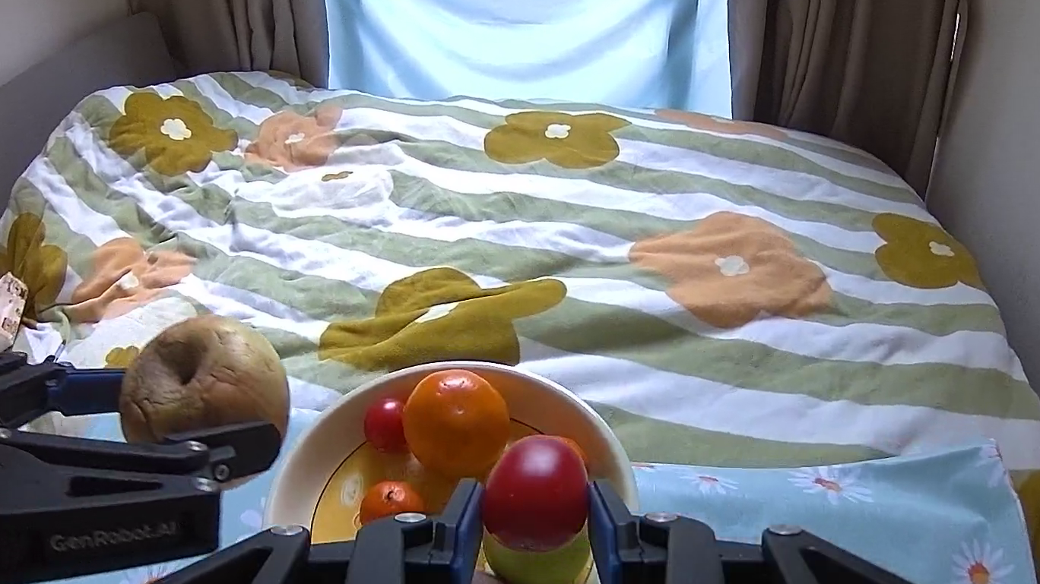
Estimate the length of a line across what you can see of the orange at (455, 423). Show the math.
Physical size ~ 5.8 cm
Endpoints: (429, 468), (483, 378)
Apparent size = sqrt((483 - 429)**2 + (468 - 378)**2) = 105 px
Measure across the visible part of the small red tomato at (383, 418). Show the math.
Physical size ~ 3.3 cm
Endpoints: (382, 398), (386, 453)
Apparent size = sqrt((386 - 382)**2 + (453 - 398)**2) = 55 px
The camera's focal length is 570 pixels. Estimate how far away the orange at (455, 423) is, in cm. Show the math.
Distance from the camera = focal length * physical size / apparent size = 570 * 5.8 / 105 = 31.5 cm
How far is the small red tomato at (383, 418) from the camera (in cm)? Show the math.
Distance from the camera = focal length * physical size / apparent size = 570 * 3.3 / 55 = 34.2 cm
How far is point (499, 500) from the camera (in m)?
0.13
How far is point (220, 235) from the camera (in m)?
0.90
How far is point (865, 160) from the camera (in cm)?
104.2
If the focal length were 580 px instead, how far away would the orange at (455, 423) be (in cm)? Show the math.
Distance from the camera = focal length * physical size / apparent size = 580 * 5.8 / 105 = 32.0 cm
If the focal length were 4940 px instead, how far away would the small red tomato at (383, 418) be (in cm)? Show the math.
Distance from the camera = focal length * physical size / apparent size = 4940 * 3.3 / 55 = 296.4 cm
